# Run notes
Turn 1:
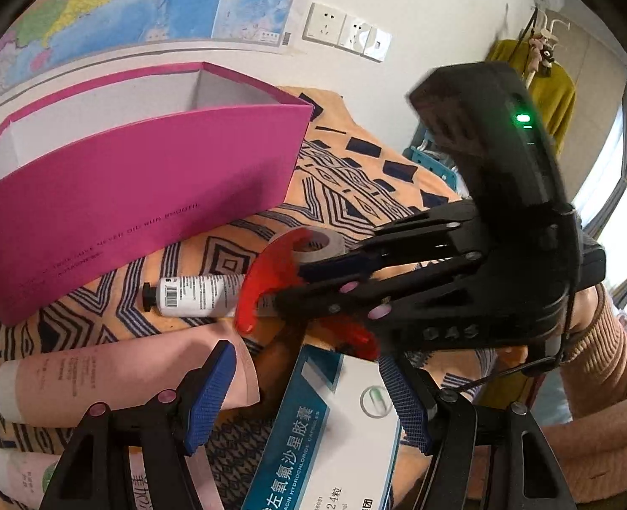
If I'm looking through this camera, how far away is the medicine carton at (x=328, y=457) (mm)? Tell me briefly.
97 millimetres or so.
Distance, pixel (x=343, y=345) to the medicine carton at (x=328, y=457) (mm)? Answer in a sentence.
I get 70 millimetres.
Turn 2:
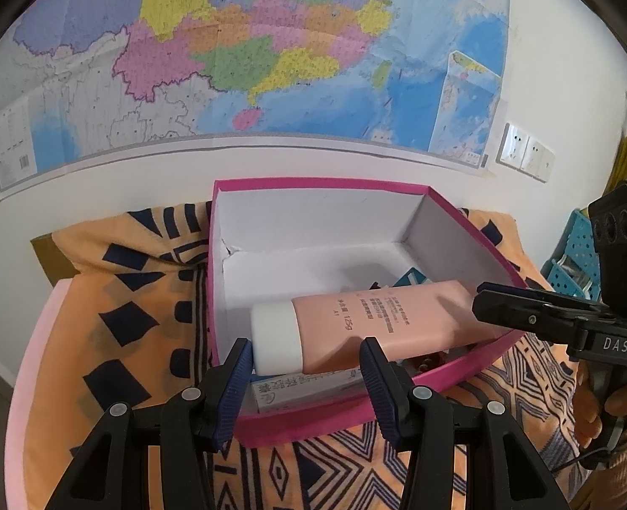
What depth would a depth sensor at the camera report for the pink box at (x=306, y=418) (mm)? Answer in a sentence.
That's 114 millimetres.
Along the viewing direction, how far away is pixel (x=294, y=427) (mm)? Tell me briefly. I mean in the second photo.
Depth: 125 millimetres.
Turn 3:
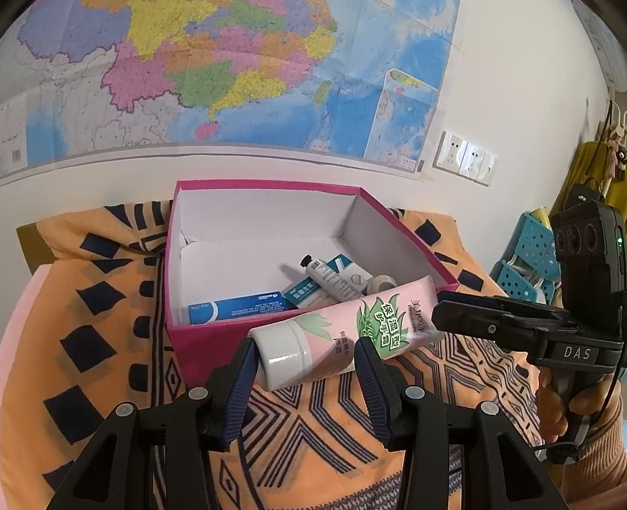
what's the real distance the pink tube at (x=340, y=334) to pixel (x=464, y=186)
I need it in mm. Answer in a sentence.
I'd say 617 millimetres.
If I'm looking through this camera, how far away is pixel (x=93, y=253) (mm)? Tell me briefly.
About 305 millimetres from the camera.
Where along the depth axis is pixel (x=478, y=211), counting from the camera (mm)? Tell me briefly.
About 639 millimetres.
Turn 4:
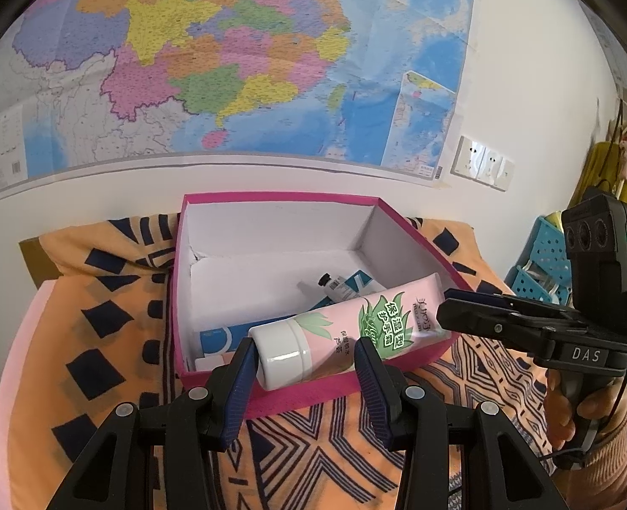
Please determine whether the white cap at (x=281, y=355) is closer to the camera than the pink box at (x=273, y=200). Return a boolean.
True
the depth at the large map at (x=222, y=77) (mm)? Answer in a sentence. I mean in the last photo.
That's 276 millimetres.
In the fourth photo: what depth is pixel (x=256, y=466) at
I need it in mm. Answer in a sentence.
I'd say 160 millimetres.
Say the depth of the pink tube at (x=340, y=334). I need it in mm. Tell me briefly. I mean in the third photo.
Somewhere near 125 millimetres.
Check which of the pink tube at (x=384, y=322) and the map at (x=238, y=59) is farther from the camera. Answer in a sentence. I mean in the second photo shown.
The farther one is the map.
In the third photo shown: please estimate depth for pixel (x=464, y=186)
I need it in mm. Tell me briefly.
Close to 569 millimetres.
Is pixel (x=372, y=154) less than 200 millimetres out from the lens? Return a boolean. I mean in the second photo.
False
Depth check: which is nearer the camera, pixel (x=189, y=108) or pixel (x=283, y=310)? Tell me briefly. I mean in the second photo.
Closer: pixel (x=283, y=310)
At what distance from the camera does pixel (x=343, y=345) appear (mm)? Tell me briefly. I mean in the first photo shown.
Around 154 millimetres.
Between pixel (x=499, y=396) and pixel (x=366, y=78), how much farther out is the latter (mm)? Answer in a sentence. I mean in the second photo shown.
That's about 73 millimetres.
